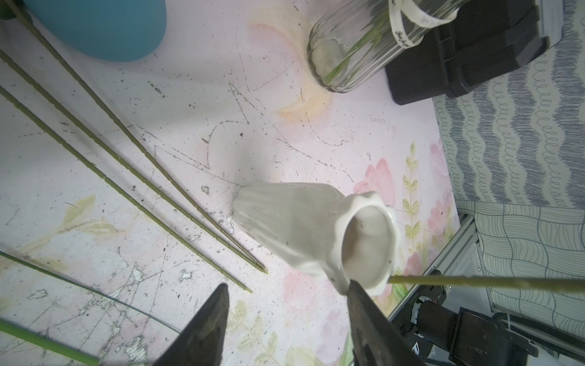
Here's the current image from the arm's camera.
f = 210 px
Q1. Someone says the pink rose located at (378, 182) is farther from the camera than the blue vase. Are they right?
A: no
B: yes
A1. B

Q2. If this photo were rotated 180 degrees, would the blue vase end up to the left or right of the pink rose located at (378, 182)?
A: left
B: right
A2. B

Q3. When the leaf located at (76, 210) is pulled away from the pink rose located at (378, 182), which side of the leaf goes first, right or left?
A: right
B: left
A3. B

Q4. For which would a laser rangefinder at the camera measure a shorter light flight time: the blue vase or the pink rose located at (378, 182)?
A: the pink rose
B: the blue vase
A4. B

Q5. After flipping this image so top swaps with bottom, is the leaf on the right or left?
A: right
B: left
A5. B

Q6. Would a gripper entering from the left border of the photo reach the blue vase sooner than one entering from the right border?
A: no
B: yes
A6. B

